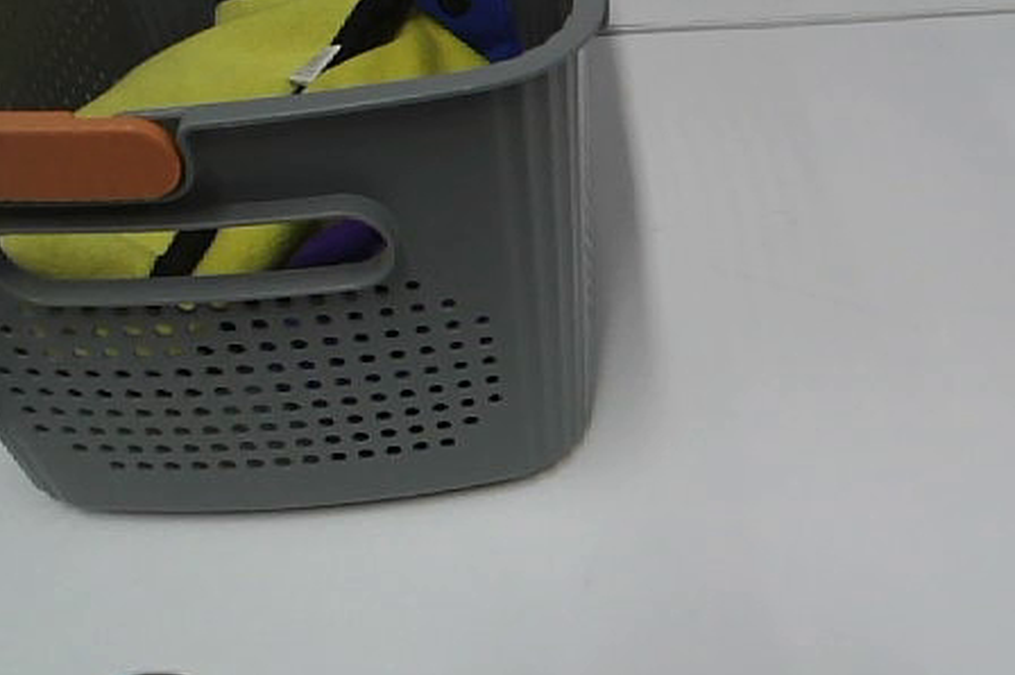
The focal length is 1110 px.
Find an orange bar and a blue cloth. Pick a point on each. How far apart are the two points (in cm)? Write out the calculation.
Orange bar: pixel (44, 155), depth ≈ 28.4 cm
Blue cloth: pixel (488, 10), depth ≈ 56.3 cm
Gap in the image plane ≈ 16.5 cm
Depth gap = 56.3 - 28.4 = 27.9 cm
Distance = sqrt(gap in the image plane^2 + depth gap^2) = sqrt(16.5^2 + 27.9^2) = 32.4 cm
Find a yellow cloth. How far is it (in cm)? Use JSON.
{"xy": [295, 60], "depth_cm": 45.5}
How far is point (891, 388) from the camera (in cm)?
46.5
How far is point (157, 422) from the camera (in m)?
0.383
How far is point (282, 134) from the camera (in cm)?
29.3
